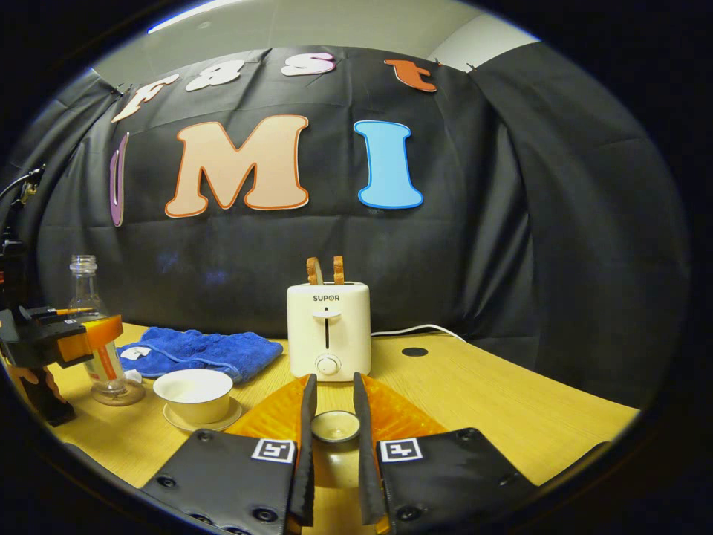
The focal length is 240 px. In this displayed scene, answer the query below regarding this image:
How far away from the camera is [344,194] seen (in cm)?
56.7

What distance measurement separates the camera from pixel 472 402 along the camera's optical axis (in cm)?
24.1

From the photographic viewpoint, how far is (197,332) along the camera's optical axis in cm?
50.3

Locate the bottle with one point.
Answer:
(85,293)

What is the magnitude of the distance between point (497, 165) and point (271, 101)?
2.433 ft

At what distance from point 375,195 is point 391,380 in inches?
18.63

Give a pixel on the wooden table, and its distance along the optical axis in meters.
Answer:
(493, 416), 0.195 meters

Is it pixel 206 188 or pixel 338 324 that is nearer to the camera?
pixel 338 324

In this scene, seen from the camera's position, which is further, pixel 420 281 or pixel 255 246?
pixel 420 281

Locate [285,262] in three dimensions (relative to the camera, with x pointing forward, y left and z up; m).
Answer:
(0.552, 0.170, 0.014)

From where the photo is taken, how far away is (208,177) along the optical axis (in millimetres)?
478

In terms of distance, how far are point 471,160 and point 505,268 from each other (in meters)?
0.377

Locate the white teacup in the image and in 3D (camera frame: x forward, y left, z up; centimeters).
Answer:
(194, 392), at (17.9, 17.4, -15.5)

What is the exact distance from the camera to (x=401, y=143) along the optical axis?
0.590 meters

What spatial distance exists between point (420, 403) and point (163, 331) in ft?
1.892

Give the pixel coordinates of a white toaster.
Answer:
[328, 331]

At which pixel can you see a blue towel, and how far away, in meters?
(200,349), 0.350 meters

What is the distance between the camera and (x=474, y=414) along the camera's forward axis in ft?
0.689

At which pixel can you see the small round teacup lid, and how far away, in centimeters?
(335, 426), 8.4 centimeters

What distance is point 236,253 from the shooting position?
1.727ft

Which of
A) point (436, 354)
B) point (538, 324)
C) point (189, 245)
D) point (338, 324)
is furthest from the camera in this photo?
point (538, 324)

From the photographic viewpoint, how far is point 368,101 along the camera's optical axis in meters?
0.585

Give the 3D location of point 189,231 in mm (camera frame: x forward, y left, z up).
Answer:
(493, 423, 109)
